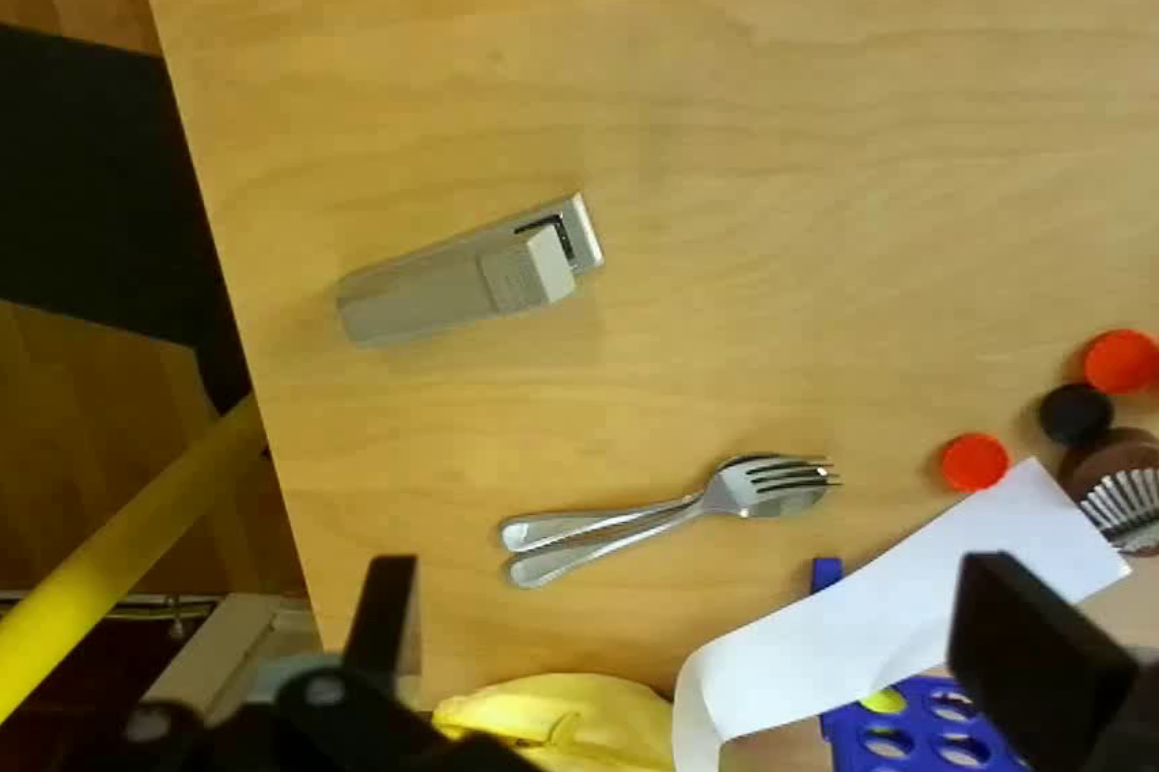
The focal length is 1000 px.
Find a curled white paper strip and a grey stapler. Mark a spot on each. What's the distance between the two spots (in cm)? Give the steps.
Curled white paper strip: at (893, 609), depth: about 52.6 cm
Grey stapler: at (457, 276), depth: about 48.8 cm
Difference across the image: about 28.4 cm
Depth difference = 52.6 - 48.8 = 3.8 cm
Straight-line distance = sqrt(difference across the image^2 + depth difference^2) = sqrt(28.4^2 + 3.8^2) = 28.7 cm
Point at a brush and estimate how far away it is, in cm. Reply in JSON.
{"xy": [1131, 495], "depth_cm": 48.1}
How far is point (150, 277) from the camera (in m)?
1.429
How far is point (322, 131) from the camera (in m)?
0.513
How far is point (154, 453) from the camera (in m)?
1.619
